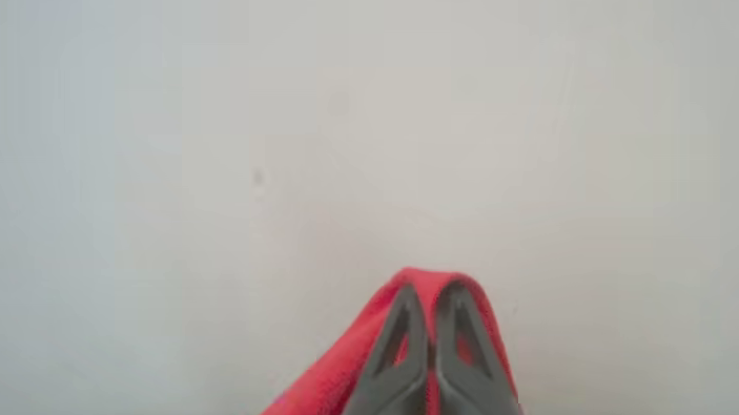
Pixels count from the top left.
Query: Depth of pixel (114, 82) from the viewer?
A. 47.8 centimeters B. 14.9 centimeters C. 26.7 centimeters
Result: A.
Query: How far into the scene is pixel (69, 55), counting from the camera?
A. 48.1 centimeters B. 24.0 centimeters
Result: A.
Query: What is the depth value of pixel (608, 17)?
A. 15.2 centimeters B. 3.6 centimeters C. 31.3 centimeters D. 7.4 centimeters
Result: C.
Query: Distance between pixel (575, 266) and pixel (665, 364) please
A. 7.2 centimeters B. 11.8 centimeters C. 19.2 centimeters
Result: B.
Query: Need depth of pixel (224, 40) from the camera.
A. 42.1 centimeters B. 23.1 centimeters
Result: A.
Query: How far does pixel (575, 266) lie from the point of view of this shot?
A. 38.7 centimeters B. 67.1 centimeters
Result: A.
